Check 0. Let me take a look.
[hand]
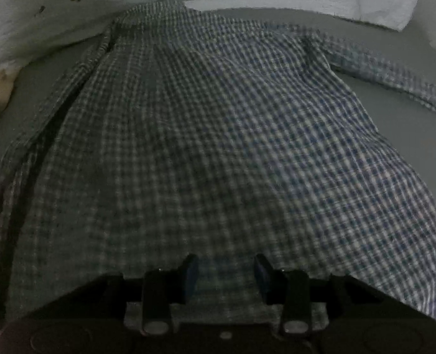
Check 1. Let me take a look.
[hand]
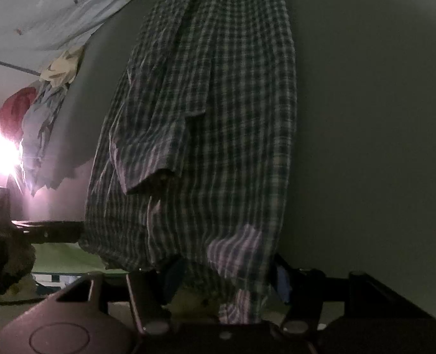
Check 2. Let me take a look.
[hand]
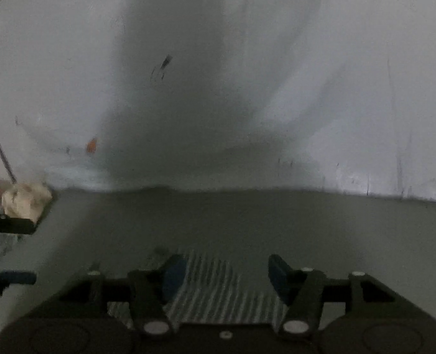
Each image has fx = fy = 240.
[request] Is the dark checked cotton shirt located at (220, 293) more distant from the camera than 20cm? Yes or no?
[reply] Yes.
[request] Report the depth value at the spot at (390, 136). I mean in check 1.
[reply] Approx. 14.9cm.
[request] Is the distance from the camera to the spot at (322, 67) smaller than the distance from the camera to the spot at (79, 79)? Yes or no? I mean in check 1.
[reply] Yes.
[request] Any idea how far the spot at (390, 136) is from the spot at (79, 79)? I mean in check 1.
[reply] Approx. 81.2cm.
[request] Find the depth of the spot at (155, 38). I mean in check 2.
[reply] Approx. 30.9cm.
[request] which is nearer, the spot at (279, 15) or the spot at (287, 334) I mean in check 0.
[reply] The spot at (287, 334).
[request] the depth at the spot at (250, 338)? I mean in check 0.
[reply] Approx. 4.9cm.
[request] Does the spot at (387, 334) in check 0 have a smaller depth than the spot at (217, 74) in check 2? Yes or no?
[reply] Yes.
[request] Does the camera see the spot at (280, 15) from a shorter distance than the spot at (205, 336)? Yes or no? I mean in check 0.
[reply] No.
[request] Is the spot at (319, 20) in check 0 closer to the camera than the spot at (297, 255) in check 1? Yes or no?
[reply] No.
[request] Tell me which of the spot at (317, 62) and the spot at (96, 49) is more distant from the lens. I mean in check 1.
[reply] The spot at (96, 49).
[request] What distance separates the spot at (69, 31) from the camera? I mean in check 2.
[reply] Approx. 33.4cm.
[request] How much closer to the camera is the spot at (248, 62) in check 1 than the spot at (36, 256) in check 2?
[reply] 20.0cm.
